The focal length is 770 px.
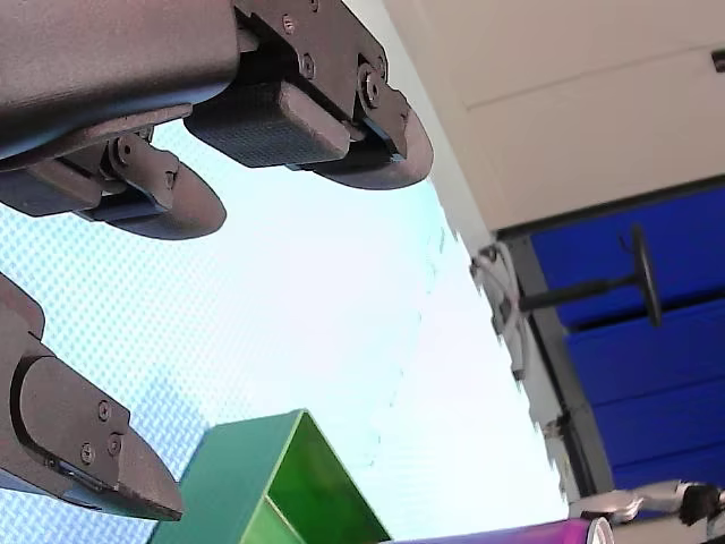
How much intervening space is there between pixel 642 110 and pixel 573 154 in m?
0.30

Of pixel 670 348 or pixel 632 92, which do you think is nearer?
pixel 632 92

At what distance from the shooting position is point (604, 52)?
6.847ft

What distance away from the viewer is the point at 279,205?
38.4 centimetres

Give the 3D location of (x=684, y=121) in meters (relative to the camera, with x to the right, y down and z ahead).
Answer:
(1.213, -0.607, 2.100)

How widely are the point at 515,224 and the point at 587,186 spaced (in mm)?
318

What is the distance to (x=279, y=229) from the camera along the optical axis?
1.242 feet

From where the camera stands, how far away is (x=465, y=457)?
20.66 inches

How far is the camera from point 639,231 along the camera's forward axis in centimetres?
205.2

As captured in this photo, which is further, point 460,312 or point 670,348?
point 670,348

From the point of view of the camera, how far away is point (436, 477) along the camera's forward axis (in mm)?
476

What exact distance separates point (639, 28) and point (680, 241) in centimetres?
78.8

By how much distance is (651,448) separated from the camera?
302.0 centimetres

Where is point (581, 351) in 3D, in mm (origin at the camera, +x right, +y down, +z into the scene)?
(1084, 163, 2867)

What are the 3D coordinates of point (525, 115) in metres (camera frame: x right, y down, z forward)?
(0.703, -0.632, 2.325)

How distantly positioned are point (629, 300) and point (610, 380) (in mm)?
399

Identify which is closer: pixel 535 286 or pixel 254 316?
pixel 254 316

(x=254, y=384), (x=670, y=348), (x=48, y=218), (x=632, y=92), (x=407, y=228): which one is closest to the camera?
(x=48, y=218)

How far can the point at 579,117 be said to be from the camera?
225.0cm

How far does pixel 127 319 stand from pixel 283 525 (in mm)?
109

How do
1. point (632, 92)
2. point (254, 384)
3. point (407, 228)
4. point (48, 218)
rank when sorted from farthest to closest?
point (632, 92), point (407, 228), point (254, 384), point (48, 218)

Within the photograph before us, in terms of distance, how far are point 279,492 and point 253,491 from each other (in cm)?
6.2

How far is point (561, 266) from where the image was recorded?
263.1 centimetres
